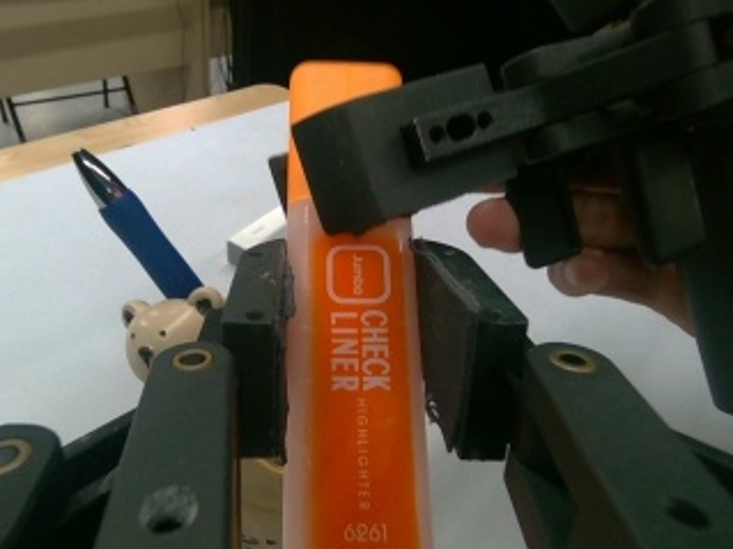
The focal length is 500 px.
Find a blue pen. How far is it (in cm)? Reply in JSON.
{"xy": [125, 212], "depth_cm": 14.1}
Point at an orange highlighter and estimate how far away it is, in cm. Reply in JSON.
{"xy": [355, 504], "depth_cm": 7.7}
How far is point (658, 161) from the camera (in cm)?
11.2
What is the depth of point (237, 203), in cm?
38.1
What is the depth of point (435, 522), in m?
0.20
